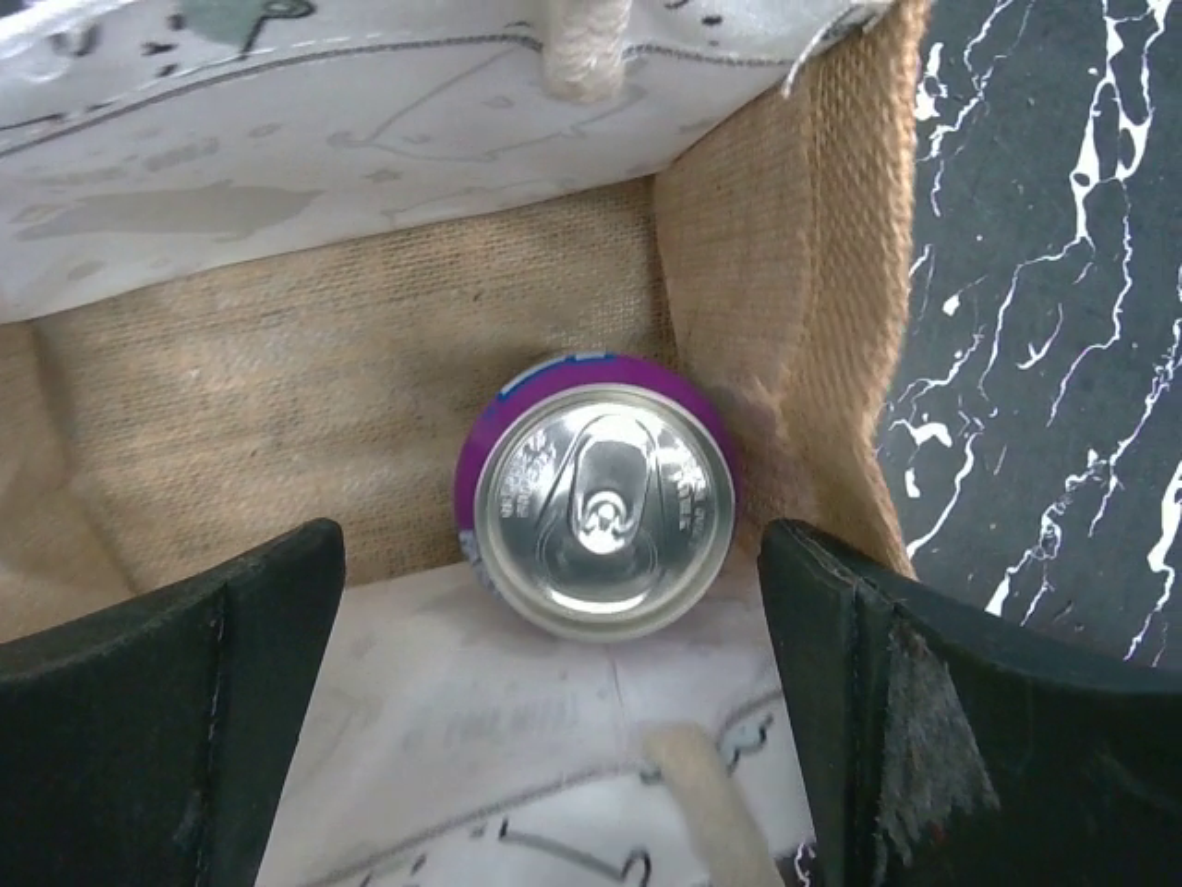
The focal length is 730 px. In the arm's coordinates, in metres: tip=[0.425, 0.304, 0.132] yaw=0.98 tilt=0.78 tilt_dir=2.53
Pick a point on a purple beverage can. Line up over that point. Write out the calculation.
Purple beverage can: at (597, 466)
Spot straight below the gripper: (552, 531)
Error right in the image ≈ 0.009 m
Error up in the image ≈ 0.013 m
Image right, in the arm's axes = (cos(yaw), sin(yaw)) = (cos(0.98), sin(0.98)) = (0.557, 0.830)
Image up, in the arm's axes = (-sin(yaw), cos(yaw)) = (-0.830, 0.557)
Move = error right × image right + error up × image up = 0.009 × (0.557, 0.830) + 0.013 × (-0.830, 0.557) = (-0.006, 0.015) m
Target = tip + move = (0.425, 0.304) + (-0.006, 0.015) = (0.419, 0.319) m
Distance to move = √((-0.006)² + 0.015²) = 0.016 m
Lined up before the move (within 0.02 m)? 0.016 < 0.02, so yes
